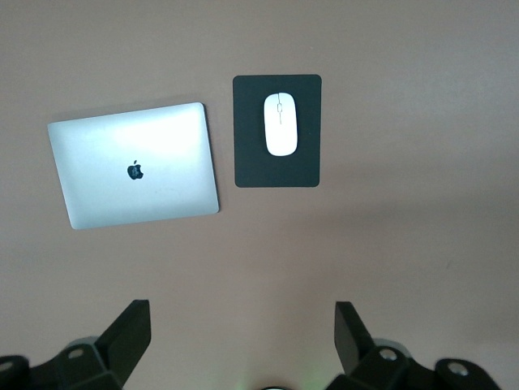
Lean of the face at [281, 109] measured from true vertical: 84°
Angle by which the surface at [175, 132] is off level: 1°
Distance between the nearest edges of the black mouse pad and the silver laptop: 4 cm
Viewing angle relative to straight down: 10°
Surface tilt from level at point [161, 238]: 0°
